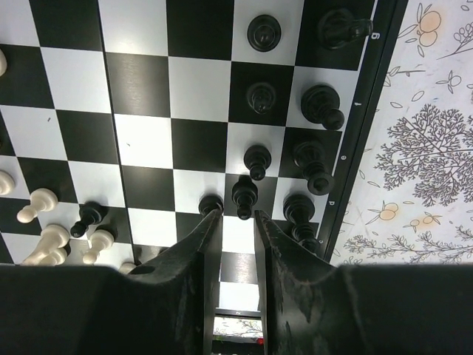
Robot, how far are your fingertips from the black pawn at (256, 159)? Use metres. 0.034 m
